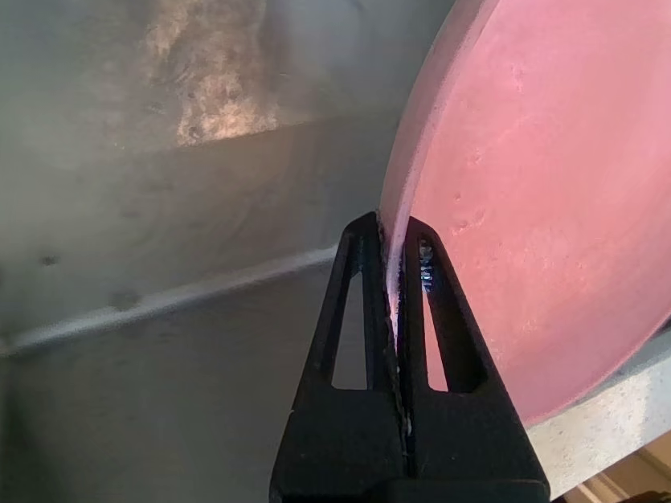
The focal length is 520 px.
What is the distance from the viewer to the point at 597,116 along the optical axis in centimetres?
18.2

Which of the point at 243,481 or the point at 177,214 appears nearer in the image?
the point at 243,481

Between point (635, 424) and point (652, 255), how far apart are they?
224 mm

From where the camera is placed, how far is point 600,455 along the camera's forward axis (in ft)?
1.245

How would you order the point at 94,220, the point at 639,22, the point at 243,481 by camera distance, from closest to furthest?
1. the point at 639,22
2. the point at 243,481
3. the point at 94,220

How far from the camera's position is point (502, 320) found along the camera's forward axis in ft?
0.643

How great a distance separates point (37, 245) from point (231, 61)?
0.181 meters

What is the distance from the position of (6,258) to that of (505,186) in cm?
32.1

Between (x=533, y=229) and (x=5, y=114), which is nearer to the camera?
(x=533, y=229)

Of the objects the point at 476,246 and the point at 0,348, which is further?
the point at 0,348

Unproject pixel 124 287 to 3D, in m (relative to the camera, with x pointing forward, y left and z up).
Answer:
(0.386, 0.157, -0.027)

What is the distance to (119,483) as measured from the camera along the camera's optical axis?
253 millimetres

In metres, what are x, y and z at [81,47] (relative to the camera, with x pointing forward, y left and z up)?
(0.314, 0.153, 0.123)

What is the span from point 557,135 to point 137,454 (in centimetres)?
24.8

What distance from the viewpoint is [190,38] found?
0.343 m

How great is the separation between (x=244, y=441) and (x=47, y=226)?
0.199 meters

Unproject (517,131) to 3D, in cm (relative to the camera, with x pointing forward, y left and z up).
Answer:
(16.6, -5.8, 3.8)

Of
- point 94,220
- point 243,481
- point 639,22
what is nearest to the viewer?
point 639,22

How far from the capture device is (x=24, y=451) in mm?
277

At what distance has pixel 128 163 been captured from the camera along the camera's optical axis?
1.167ft

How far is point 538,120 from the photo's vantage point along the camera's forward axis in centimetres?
16.9

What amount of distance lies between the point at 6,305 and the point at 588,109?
1.202ft

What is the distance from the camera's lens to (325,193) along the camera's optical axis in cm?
45.3
